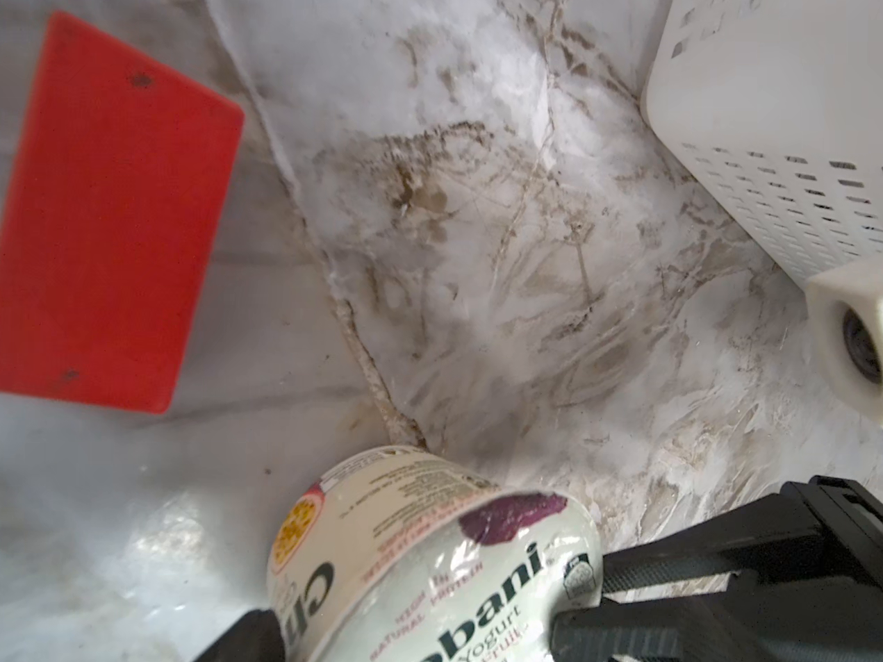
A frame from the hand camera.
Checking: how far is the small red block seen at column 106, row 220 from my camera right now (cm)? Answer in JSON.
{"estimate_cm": 7.8}
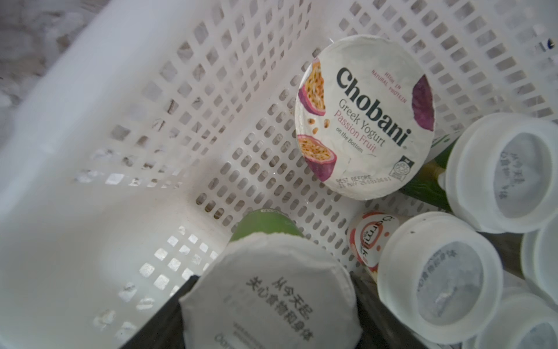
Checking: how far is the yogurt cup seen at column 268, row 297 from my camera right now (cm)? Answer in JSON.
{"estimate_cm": 7.0}
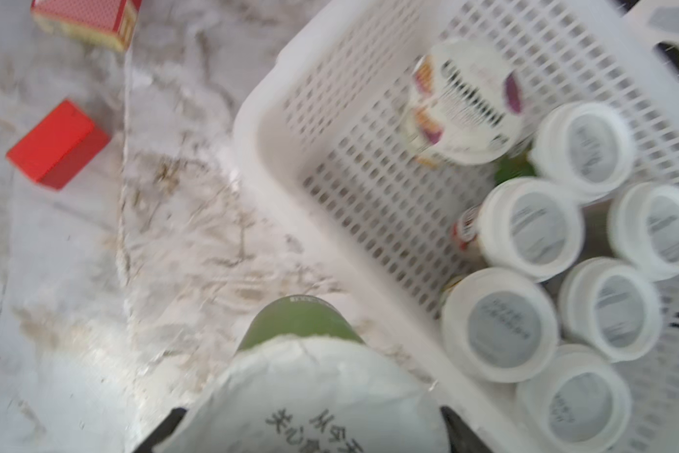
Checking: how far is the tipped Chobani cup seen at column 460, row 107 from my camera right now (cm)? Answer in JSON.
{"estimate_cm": 25.4}
